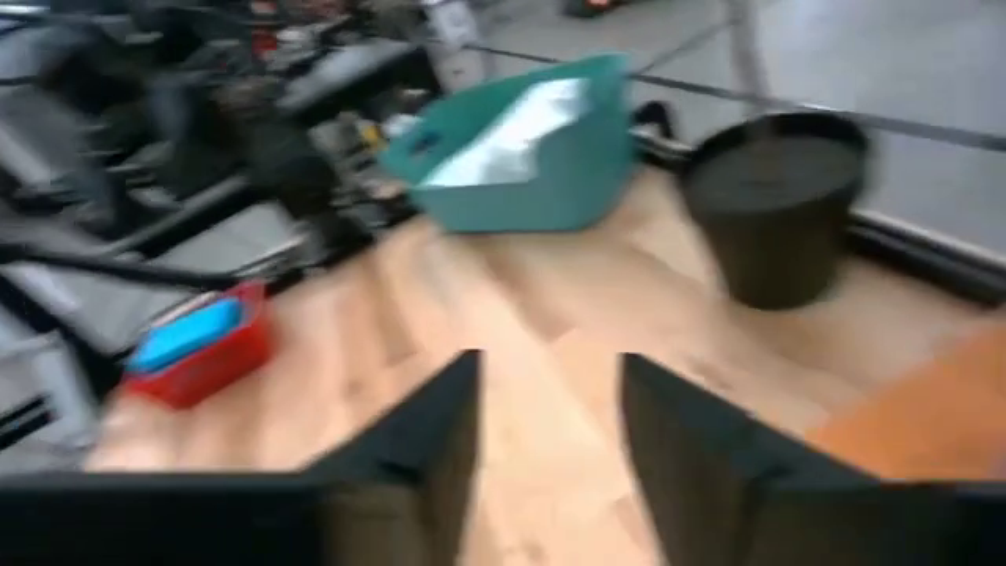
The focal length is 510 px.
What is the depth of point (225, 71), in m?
0.361
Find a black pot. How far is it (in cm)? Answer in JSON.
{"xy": [774, 230], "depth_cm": 30.3}
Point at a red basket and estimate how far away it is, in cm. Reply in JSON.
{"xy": [211, 368], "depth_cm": 55.5}
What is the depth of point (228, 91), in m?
0.359
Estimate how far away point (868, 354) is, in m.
0.310
